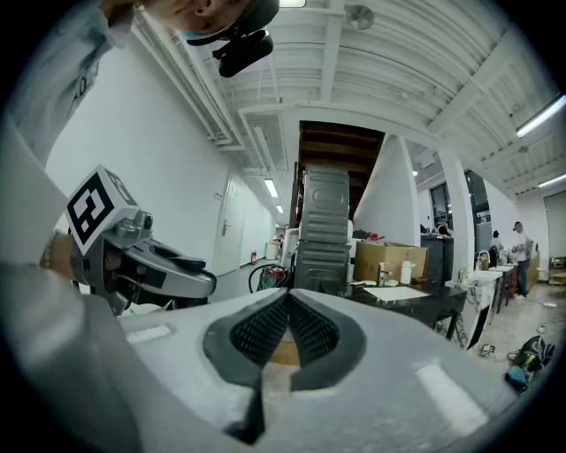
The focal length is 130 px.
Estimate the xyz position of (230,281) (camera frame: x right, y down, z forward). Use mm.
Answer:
(-1033, 1103, 2276)

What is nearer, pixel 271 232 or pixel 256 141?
pixel 256 141

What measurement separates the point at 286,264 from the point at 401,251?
159.8 centimetres

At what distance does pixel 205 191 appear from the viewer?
187.7 centimetres

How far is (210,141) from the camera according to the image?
1.746 meters

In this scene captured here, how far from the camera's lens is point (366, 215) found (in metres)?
2.351

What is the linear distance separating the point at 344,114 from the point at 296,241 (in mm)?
1918

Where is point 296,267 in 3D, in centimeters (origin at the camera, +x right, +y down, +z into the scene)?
(10.9, 43.6, 125.9)

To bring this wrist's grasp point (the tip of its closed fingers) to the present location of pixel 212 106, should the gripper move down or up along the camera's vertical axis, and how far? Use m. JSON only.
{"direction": "up", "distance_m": 1.468}

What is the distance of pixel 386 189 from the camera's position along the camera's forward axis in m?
1.748

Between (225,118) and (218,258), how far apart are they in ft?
7.708

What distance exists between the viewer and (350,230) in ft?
4.254

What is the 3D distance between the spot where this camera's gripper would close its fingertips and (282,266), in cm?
212.4

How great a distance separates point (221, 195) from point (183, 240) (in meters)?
1.111

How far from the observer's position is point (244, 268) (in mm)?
3430

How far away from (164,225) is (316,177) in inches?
70.34

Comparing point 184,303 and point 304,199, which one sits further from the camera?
point 304,199

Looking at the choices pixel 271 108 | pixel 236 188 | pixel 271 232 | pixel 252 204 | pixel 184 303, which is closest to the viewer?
pixel 184 303

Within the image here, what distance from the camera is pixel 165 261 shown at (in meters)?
0.111

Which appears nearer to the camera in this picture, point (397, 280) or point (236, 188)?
point (397, 280)

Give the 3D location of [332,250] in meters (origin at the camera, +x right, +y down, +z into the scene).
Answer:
(0.466, 0.274, 1.256)

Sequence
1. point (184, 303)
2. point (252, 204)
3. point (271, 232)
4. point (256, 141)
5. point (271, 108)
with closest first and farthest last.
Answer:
1. point (184, 303)
2. point (271, 108)
3. point (256, 141)
4. point (252, 204)
5. point (271, 232)

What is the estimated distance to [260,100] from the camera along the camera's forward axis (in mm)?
1364

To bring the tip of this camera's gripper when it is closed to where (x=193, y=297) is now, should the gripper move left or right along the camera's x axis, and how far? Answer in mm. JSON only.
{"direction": "left", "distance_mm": 97}

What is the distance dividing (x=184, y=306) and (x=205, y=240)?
2.211 m

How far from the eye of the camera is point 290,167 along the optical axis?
2745mm

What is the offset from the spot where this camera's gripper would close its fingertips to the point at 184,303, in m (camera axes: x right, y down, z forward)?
(-0.112, 0.043, 0.014)
